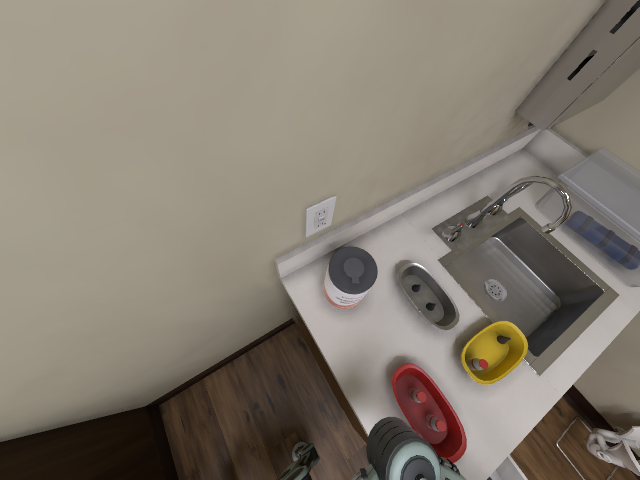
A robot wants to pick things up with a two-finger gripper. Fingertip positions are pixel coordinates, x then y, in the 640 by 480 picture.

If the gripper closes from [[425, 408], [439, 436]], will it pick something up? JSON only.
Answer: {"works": true}

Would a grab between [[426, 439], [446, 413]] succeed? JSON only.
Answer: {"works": true}

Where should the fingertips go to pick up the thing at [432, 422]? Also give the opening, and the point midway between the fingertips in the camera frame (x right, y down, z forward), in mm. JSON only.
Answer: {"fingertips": [[432, 434], [435, 410]], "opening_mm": 46, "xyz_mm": [249, 399, 533]}

